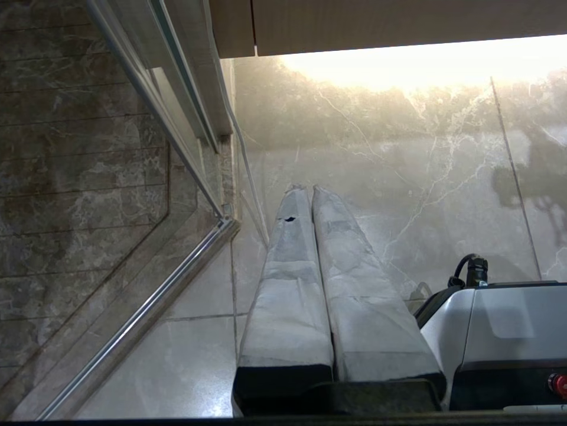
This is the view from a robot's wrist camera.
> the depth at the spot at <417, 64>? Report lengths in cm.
82.7 cm
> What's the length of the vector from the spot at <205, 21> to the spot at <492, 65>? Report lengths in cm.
66.9 cm
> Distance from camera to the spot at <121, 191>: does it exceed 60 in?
no
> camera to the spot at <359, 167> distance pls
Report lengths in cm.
75.4 cm
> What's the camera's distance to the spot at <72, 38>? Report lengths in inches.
29.9 in
